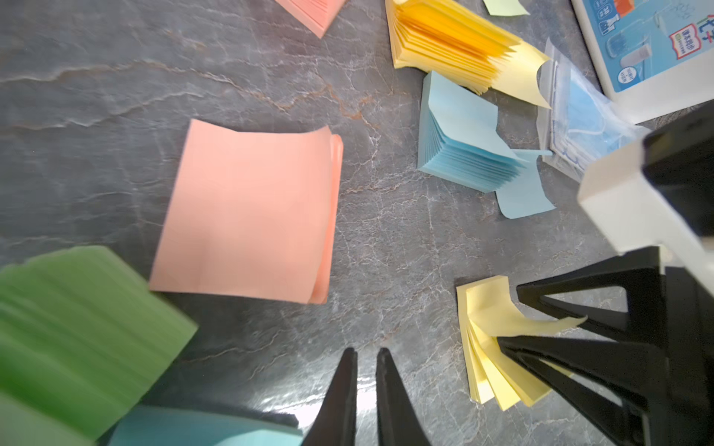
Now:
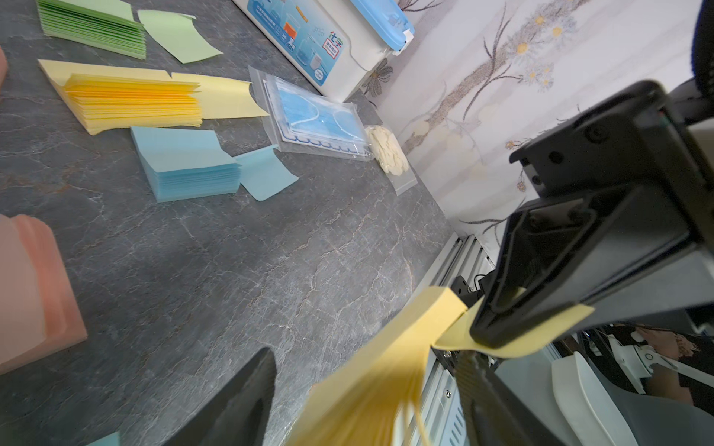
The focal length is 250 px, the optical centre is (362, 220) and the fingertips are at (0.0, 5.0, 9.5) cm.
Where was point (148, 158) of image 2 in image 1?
[435, 113]
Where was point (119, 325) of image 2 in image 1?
[342, 297]
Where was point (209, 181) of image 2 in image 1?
[476, 169]
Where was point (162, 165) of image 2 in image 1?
[448, 129]
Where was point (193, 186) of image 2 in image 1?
[458, 168]
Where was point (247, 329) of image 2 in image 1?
[440, 381]
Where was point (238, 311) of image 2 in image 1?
[440, 351]
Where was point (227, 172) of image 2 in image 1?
[500, 167]
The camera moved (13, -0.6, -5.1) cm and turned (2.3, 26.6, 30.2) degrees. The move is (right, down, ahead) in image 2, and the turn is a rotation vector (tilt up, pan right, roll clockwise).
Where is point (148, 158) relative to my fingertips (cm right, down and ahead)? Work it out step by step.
Match in image 1: (435, 113)
Lens distortion: small
Corrected for the turn = (435, 113) rotated by (-2.3, -26.6, -30.2) degrees = (260, 130)
Disparity in x = 260 − 148 = 112 px
Pixels from centre = 260 − 362 = -102 px
Depth = (focal length × move right − pixels from centre × move ahead) / disparity = (250 × 13 − (-102) × (-5.1)) / 112 = (3250 − 520.2) / 112 = 2729.8 / 112 = 24.4 cm
Right of the camera ≈ -21.0 cm
Down from the camera ≈ -5.7 cm
From the fingertips = (right, down, depth) − fingertips = (-21.0, -5.7, 24.4) − (0.0, 5.0, 9.5) = (-21.0, -10.7, 14.9) cm
Would the fingertips close on that exact spot? no
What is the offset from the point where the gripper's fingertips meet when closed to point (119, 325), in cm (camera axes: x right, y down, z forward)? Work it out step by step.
Match in image 1: (342, 297)
Lens distortion: small
Corrected for the turn = (342, 297) rotated by (-2.3, -26.6, -30.2) degrees = (270, 350)
Disparity in x = 270 − 119 = 151 px
Pixels from centre = 270 − 362 = -92 px
Depth = (focal length × move right − pixels from centre × move ahead) / disparity = (250 × 13 − (-92) × (-5.1)) / 151 = (3250 − 469.2) / 151 = 2780.8 / 151 = 18.4 cm
Right of the camera ≈ -18.0 cm
Down from the camera ≈ 7.2 cm
From the fingertips = (right, down, depth) − fingertips = (-18.0, 7.2, 18.4) − (0.0, 5.0, 9.5) = (-18.0, 2.2, 8.9) cm
Would the fingertips close on that exact spot? no
